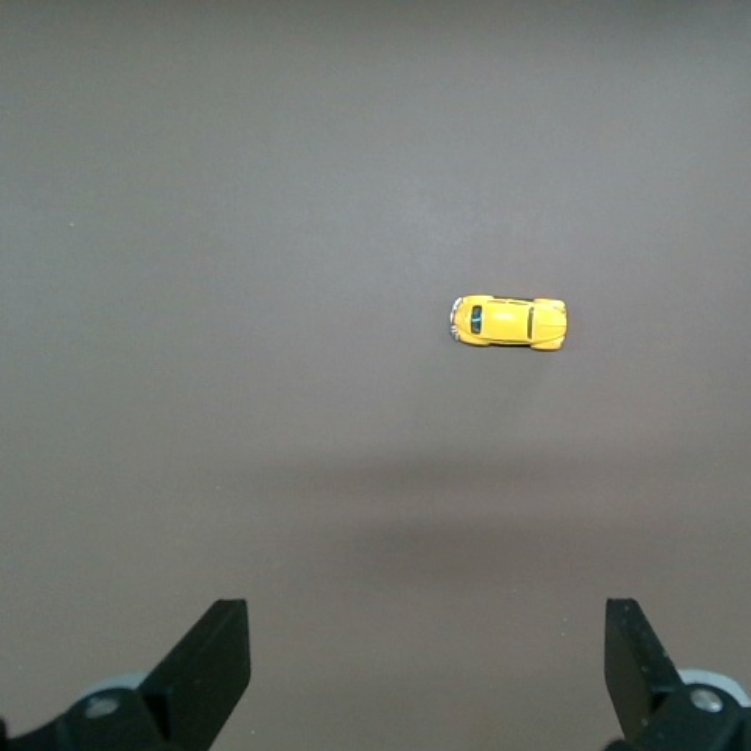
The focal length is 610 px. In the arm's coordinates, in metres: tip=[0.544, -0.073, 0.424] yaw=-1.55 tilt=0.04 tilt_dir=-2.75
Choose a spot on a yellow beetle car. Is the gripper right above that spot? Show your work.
Yellow beetle car: at (482, 319)
Where the gripper would land: (451, 390)
Offset right in the picture ≈ 0.031 m
Offset up in the picture ≈ 0.068 m
Picture right, in the arm's axes = (cos(yaw), sin(yaw)) = (cos(-1.55), sin(-1.55)) = (0.021, -1.000)
Picture up, in the arm's axes = (-sin(yaw), cos(yaw)) = (1.000, 0.021)
Move = offset right × picture right + offset up × picture up = 0.031 × (0.021, -1.000) + 0.068 × (1.000, 0.021) = (0.069, -0.030) m
Goal = tip + move = (0.544, -0.073) + (0.069, -0.030) = (0.613, -0.103) m
Distance to move = √(0.069² + (-0.030)²) = 0.075 m
Lined up (within 0.02 m)? 0.075 ≥ 0.02, so no
